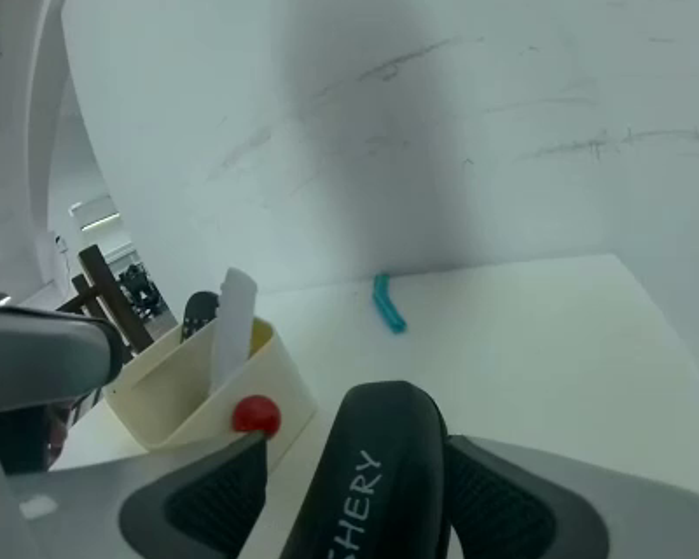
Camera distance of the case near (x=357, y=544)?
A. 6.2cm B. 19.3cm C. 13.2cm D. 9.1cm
A. 6.2cm
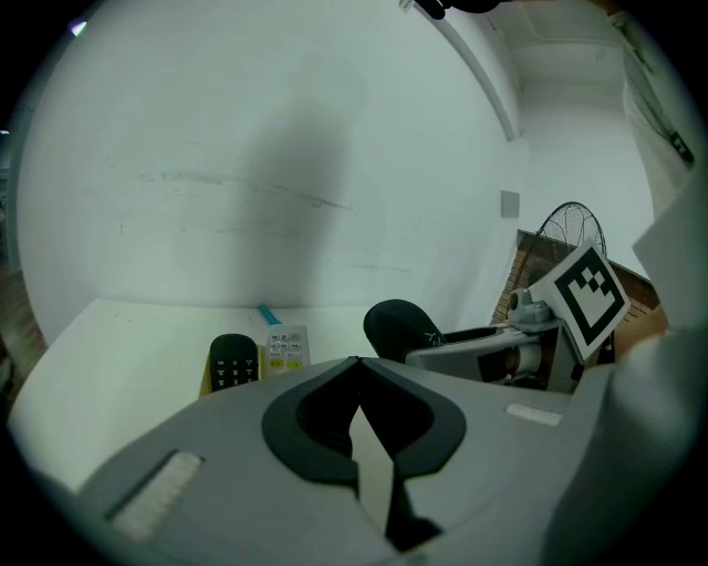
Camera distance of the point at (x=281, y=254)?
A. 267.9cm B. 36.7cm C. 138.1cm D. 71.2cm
B. 36.7cm
